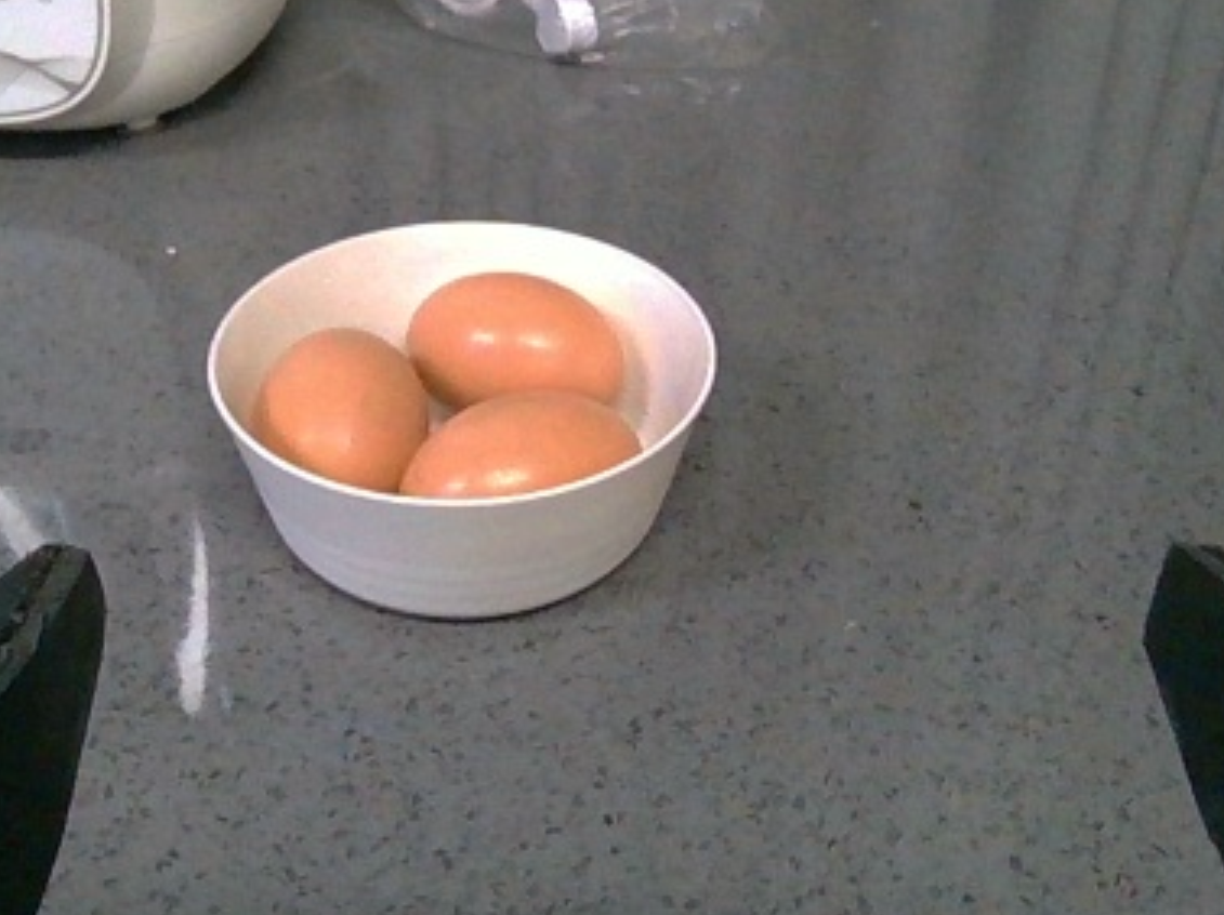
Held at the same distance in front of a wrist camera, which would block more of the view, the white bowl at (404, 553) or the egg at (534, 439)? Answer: the white bowl
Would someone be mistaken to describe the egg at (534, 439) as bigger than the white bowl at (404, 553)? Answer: yes
